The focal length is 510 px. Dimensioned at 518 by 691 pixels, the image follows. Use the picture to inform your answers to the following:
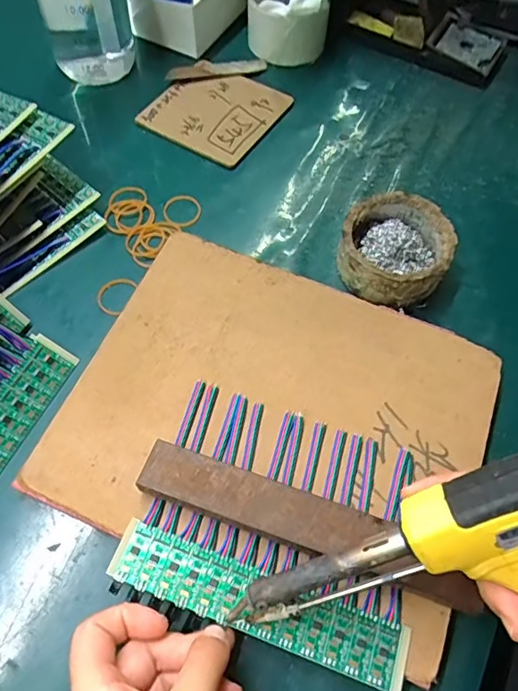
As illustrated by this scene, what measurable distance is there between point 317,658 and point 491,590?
98 millimetres

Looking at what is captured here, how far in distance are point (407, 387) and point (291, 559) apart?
13.5 cm

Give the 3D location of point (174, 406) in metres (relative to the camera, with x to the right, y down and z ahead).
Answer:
(-0.056, 0.040, 0.334)

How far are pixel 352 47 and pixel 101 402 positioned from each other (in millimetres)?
479

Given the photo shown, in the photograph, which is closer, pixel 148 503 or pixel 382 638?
pixel 382 638

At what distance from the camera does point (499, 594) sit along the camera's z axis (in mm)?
221

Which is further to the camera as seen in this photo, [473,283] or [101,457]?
[473,283]

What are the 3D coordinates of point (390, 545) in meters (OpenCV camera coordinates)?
(0.059, 0.090, 0.228)

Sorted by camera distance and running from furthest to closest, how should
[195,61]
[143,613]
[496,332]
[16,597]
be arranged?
[195,61] → [496,332] → [16,597] → [143,613]

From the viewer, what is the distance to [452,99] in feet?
1.783

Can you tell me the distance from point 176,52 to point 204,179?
20.3 cm

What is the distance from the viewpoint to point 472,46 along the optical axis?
1.903ft

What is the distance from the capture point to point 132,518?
29.6 centimetres

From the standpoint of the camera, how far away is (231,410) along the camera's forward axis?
33.2 centimetres

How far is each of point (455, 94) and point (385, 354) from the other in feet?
1.164

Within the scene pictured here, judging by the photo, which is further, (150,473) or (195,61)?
(195,61)

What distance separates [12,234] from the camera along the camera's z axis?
0.396m

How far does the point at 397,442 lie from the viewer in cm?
32.4

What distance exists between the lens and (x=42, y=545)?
30.4 centimetres

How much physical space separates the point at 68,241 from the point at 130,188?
0.253 feet

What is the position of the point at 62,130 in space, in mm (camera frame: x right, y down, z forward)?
(-150, -164, 393)

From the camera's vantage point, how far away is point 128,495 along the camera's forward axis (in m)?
0.304

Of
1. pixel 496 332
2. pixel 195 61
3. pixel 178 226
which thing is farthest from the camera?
pixel 195 61
